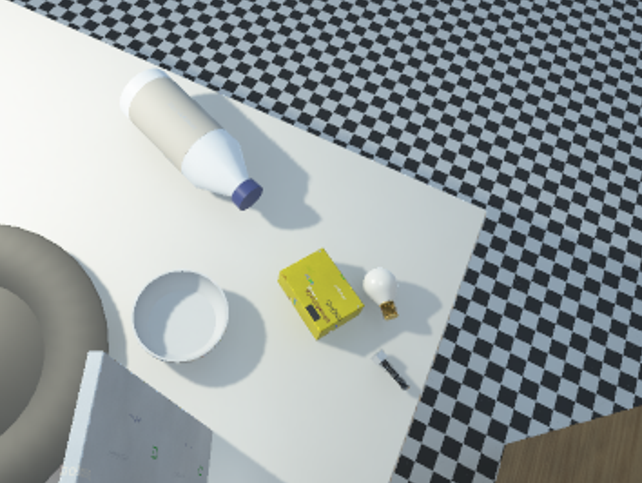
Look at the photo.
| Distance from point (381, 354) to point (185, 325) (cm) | 18 |
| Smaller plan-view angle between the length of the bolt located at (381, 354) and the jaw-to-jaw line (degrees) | 53 |
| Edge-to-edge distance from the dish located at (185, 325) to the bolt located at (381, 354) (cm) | 13 |
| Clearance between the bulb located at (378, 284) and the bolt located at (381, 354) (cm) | 3 |
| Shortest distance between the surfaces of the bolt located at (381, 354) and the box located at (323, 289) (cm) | 4 |
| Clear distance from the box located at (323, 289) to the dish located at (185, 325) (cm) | 5 |
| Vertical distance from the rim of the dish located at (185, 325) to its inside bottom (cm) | 2 |
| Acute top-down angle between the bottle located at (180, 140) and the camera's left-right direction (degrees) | 45 |
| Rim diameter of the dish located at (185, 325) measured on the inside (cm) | 8 |
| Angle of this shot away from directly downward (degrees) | 28 |
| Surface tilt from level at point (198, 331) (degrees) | 0 |
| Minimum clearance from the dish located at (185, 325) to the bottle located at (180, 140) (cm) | 7 |
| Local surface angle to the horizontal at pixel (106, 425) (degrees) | 79 |
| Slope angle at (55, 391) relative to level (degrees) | 13 |
